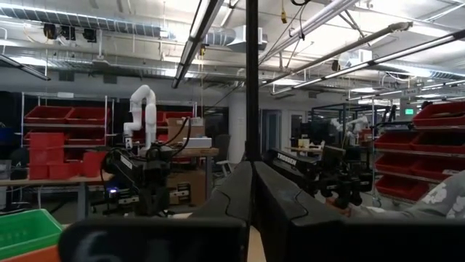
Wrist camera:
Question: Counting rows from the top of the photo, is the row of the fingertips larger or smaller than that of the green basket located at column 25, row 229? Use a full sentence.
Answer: The row number is smaller for the fingertips.

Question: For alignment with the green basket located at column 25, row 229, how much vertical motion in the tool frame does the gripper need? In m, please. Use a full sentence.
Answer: Measured in the wrist cam image, the green basket located at column 25, row 229's vertical distance from the end effector's aim line is 0.164 meters down.

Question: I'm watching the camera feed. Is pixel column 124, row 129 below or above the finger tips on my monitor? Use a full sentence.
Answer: Pixel column 124, row 129 appears above the finger tips in the frame.

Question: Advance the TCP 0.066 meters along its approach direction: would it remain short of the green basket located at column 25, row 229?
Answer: Yes

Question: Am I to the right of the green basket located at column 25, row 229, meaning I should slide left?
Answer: Yes

